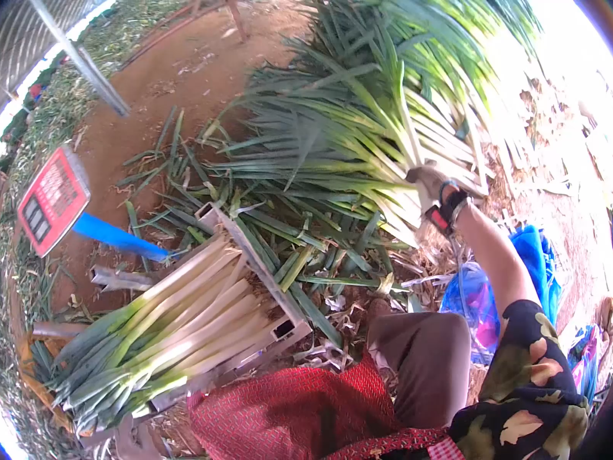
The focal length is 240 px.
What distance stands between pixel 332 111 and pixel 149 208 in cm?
94.6

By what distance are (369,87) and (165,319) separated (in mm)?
826

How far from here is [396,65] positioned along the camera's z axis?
1.683ft

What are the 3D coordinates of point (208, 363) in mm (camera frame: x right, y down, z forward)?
(-221, 307, 443)

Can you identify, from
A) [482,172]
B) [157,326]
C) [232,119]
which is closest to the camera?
[157,326]

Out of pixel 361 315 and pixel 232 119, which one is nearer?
pixel 361 315

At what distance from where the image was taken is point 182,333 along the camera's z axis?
0.440m

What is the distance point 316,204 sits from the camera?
2.840 feet

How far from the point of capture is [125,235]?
0.575 metres

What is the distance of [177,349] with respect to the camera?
0.410 meters

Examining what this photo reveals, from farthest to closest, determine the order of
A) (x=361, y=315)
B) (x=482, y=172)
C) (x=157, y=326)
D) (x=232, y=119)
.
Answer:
(x=232, y=119)
(x=361, y=315)
(x=482, y=172)
(x=157, y=326)

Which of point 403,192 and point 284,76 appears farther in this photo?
point 284,76

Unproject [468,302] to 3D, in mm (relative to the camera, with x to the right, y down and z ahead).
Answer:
(443, 195, 506)

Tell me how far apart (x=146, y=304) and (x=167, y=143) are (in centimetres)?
100.8

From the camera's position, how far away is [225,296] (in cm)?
48.2

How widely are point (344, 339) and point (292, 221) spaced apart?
46.2 cm

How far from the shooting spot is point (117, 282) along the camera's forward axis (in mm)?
381

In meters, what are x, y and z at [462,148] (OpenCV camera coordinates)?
(0.504, -0.255, 0.599)

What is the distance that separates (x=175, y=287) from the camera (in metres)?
0.484

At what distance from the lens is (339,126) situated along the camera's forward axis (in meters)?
0.692

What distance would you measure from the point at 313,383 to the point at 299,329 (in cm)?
17.7

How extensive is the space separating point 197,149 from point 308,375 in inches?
42.83
